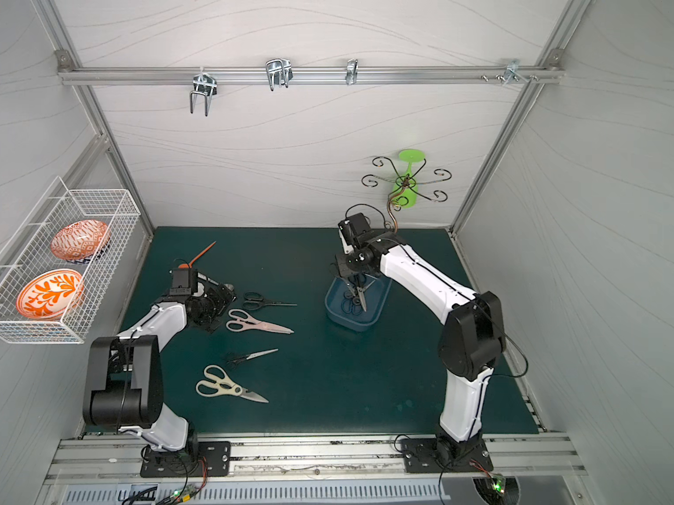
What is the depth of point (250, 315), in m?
0.994
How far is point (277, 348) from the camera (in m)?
0.928
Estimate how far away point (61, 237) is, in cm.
71.0
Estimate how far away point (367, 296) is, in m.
1.022
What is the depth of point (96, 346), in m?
0.472
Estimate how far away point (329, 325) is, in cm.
98.1
